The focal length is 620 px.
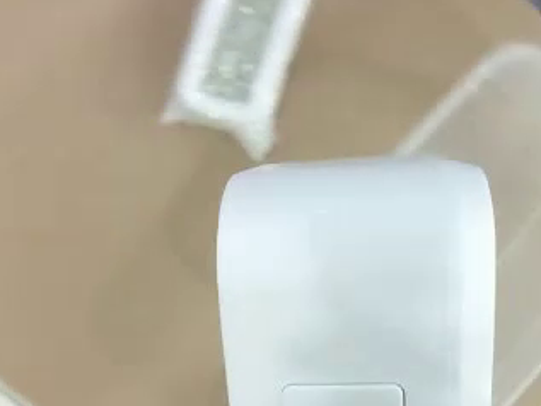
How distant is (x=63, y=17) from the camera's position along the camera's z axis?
1.716ft

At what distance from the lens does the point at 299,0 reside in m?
0.483

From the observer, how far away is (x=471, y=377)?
0.293 ft

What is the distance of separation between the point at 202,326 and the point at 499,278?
286 mm

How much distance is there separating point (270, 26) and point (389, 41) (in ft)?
0.403

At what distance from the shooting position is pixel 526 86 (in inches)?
19.04

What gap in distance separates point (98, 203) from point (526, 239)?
1.314 feet

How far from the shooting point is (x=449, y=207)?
89mm

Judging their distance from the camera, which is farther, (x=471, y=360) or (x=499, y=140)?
(x=499, y=140)

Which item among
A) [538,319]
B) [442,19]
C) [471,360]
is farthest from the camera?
[442,19]

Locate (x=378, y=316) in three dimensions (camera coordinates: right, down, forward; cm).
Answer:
(1.6, 1.7, 9.0)

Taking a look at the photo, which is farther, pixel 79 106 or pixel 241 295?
pixel 79 106

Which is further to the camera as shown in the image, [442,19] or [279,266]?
[442,19]

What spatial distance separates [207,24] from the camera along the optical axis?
1.573 ft

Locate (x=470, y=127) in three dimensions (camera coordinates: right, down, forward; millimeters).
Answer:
(182, -74, 555)

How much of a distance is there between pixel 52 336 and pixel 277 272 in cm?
50.6

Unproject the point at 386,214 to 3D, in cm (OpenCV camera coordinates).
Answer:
(1.7, 0.1, 9.0)

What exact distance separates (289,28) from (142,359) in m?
0.314

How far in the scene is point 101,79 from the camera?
1.737 ft

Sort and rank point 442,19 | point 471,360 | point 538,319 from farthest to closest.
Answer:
1. point 442,19
2. point 538,319
3. point 471,360

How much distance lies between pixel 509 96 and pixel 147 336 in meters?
0.403

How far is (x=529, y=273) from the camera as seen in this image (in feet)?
1.843

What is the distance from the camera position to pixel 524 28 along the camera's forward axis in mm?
551
